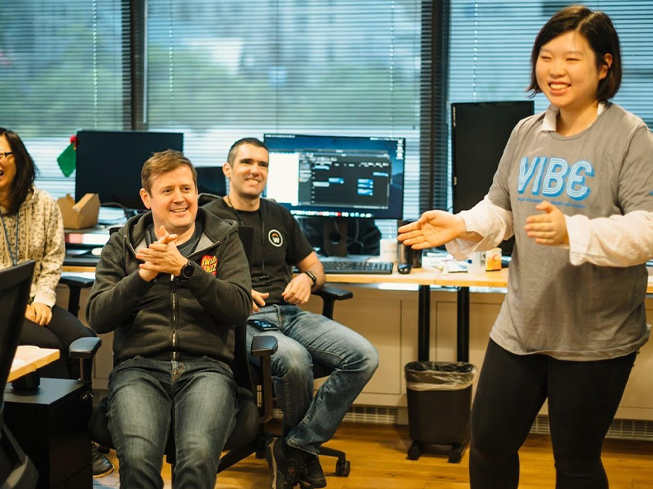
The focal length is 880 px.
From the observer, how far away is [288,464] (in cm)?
318

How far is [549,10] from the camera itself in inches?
162

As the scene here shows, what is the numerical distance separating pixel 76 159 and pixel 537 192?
2.61 metres

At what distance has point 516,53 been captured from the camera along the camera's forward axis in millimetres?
4149

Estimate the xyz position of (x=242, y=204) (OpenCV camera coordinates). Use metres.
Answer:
(-0.33, -0.16, 3.47)

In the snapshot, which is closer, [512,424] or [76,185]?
[512,424]

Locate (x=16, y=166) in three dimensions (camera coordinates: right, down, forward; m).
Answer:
(-1.22, -0.31, 3.42)

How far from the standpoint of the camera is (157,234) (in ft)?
8.78

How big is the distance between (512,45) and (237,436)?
2449 mm

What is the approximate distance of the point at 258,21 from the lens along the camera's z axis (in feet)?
14.3

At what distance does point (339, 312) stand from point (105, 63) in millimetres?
1828

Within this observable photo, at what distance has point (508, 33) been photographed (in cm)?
416

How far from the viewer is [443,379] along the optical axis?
3.66m

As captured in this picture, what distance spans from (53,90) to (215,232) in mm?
2248

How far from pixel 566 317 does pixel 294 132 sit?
8.36 ft

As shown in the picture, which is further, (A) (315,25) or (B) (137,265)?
(A) (315,25)

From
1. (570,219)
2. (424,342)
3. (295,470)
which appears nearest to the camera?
(570,219)

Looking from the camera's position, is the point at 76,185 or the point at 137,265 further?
the point at 76,185

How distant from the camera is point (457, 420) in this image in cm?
366

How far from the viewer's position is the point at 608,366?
2065 millimetres

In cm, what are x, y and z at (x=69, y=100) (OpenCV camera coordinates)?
(-136, -76, 459)

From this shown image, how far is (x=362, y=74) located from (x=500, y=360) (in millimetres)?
2398

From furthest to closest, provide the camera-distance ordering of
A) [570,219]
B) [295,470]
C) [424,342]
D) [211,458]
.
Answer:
[424,342] → [295,470] → [211,458] → [570,219]
